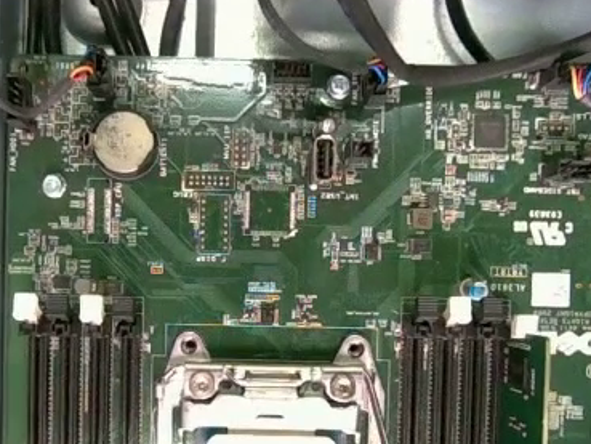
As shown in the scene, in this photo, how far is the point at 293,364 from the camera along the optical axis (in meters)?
0.206

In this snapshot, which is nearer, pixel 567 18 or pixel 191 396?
pixel 191 396

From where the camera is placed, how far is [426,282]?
0.216m

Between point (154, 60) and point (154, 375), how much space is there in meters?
0.106

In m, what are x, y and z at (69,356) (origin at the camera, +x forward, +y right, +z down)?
(0.200, -0.074, 0.044)

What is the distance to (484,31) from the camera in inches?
9.44

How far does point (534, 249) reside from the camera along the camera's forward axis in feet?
0.724

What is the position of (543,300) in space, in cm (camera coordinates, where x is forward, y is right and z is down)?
(21.9, 8.4, 2.7)

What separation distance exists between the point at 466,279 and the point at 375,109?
65mm

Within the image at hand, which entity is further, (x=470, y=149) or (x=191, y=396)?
(x=470, y=149)

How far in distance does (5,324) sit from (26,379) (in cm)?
1.9

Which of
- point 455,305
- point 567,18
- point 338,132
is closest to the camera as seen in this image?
point 455,305

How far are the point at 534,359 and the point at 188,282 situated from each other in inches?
4.37

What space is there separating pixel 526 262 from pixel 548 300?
0.050 feet

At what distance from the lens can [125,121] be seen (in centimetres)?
20.7

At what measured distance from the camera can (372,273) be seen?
21.5 cm

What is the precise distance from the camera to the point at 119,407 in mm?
202

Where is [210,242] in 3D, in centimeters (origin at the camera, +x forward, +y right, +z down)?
(21.2, -2.9, 0.7)

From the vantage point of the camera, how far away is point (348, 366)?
0.207m

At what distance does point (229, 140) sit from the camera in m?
0.216

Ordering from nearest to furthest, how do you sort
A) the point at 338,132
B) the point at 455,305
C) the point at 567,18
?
the point at 455,305
the point at 338,132
the point at 567,18

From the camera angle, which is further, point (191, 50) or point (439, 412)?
point (191, 50)

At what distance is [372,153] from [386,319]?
0.055 m
